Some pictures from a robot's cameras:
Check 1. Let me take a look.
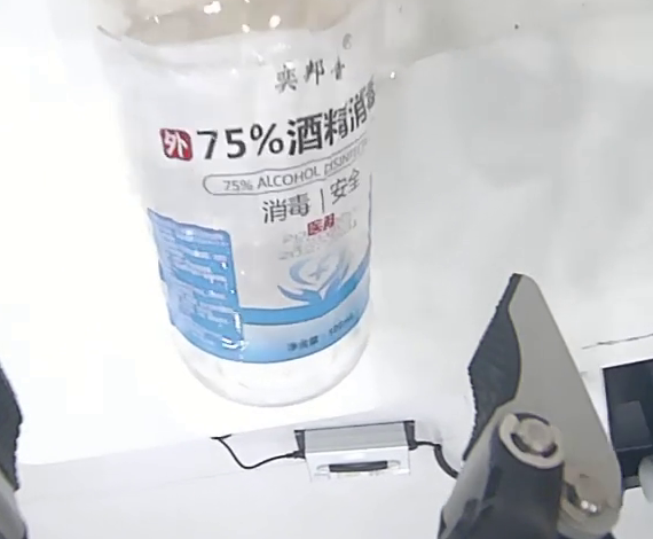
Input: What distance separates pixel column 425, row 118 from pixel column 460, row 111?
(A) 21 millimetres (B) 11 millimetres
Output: B
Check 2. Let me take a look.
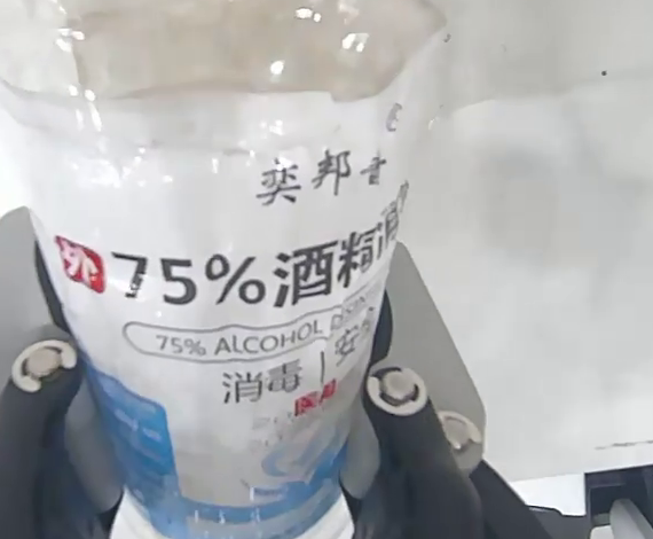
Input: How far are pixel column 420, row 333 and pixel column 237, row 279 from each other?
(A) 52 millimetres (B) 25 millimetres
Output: A
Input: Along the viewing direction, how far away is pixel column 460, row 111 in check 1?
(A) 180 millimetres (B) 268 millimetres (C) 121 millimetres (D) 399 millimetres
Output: A
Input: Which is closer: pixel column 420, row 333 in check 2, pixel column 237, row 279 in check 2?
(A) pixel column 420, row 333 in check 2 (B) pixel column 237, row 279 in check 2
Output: B
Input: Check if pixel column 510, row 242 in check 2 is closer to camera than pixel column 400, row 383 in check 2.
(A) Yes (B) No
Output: B
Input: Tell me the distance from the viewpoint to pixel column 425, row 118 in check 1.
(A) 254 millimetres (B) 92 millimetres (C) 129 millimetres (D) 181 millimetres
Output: D
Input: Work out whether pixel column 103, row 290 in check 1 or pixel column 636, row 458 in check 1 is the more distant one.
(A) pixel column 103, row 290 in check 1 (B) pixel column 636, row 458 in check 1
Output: B
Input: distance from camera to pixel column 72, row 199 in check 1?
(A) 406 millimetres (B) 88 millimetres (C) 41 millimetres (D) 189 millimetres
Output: D
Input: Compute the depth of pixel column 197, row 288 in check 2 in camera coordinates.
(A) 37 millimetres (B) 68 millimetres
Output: B
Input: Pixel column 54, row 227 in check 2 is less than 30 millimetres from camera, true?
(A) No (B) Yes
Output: A
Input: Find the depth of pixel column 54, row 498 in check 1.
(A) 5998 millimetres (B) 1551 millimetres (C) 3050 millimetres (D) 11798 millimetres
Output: B
